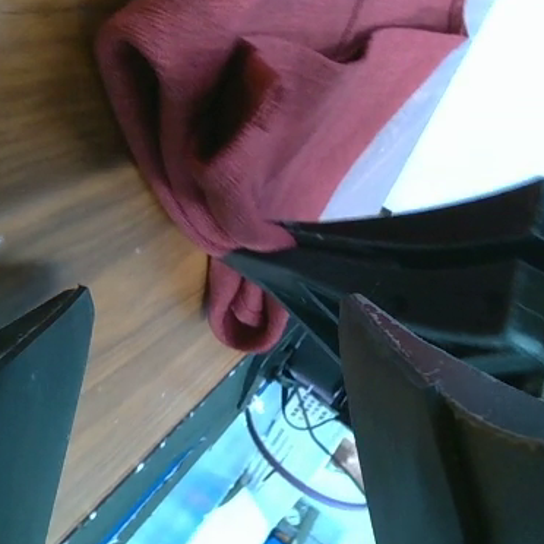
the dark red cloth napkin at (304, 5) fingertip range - 94 mm
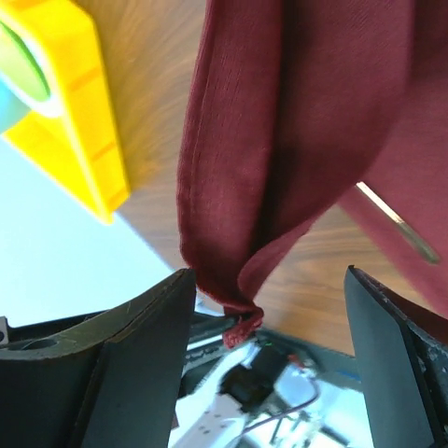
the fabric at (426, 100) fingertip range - 126 mm
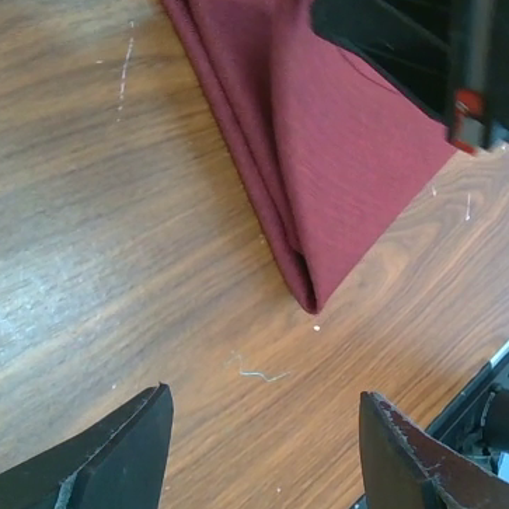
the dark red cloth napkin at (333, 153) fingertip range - 234 mm
